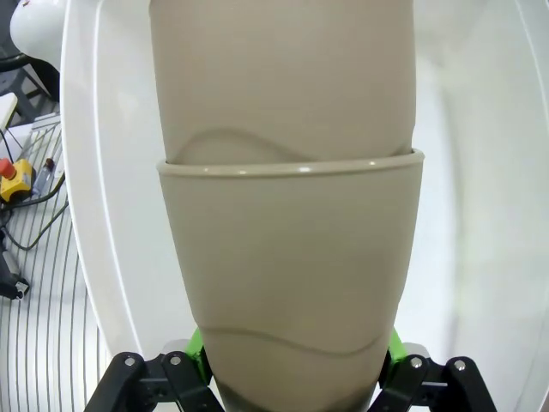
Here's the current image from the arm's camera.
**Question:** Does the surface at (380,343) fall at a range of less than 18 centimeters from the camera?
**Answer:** Yep

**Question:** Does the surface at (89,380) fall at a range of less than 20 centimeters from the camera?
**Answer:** Nope

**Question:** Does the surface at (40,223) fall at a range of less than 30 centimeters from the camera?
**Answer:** Nope

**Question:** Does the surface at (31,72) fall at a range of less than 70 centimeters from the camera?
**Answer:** Nope

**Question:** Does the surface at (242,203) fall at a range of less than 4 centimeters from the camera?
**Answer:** Nope

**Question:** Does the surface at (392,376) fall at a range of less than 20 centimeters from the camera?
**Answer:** Yep

